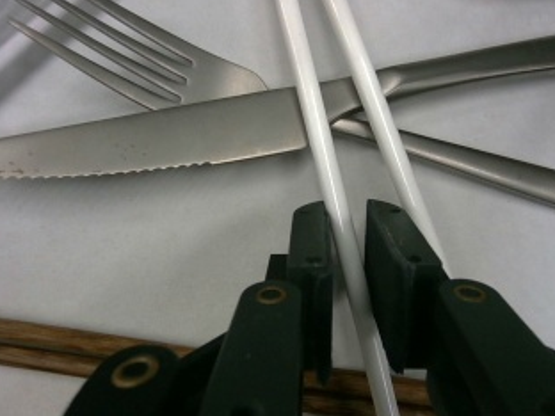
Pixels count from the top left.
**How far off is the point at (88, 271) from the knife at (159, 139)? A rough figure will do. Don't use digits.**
Forty millimetres.

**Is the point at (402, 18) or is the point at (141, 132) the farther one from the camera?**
The point at (402, 18).

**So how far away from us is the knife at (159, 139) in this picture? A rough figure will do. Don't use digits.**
One hundred five millimetres.

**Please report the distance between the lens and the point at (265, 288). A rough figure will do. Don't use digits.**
Sixty-nine millimetres.

